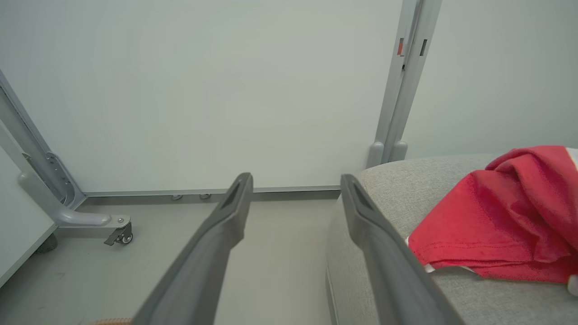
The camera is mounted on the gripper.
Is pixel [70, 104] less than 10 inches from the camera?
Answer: no
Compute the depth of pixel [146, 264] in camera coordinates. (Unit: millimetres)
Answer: Somewhere near 584 millimetres.
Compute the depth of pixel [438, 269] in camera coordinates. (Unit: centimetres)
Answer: The camera is 21.0 centimetres from pixel [438, 269].
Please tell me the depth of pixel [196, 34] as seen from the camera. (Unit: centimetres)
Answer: Somewhere near 46.9 centimetres.
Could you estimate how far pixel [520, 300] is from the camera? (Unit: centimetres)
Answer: The camera is 17.1 centimetres from pixel [520, 300].
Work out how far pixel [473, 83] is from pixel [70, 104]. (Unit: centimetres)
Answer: Straight line: 102.3 centimetres.
